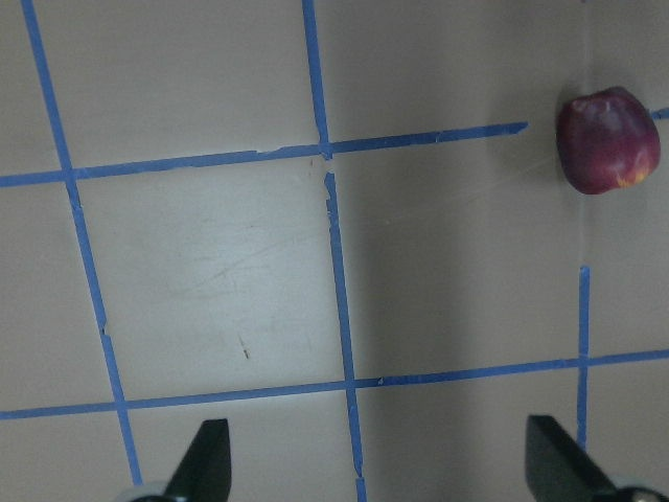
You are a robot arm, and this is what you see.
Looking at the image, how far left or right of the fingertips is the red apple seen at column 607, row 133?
Right by 20.1 centimetres
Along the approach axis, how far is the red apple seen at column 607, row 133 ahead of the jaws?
Roughly 24.3 centimetres
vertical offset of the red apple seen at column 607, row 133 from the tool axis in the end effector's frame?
Up by 12.6 centimetres
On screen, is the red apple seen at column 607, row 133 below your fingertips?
No
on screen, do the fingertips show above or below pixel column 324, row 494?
Above
